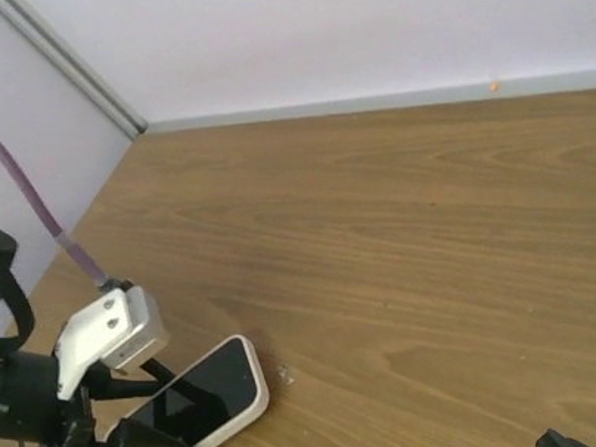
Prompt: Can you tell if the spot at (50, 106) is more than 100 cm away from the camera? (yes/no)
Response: No

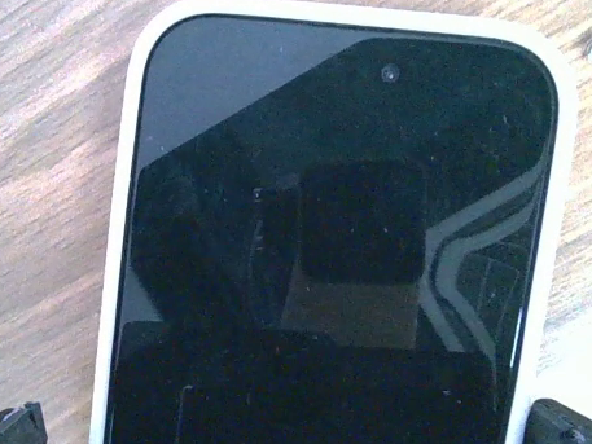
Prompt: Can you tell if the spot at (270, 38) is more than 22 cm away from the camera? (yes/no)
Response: No

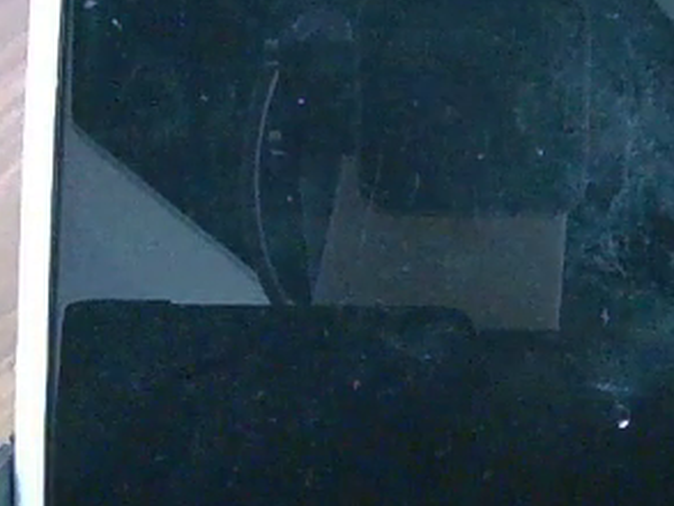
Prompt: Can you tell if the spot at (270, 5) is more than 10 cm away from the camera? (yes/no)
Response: No

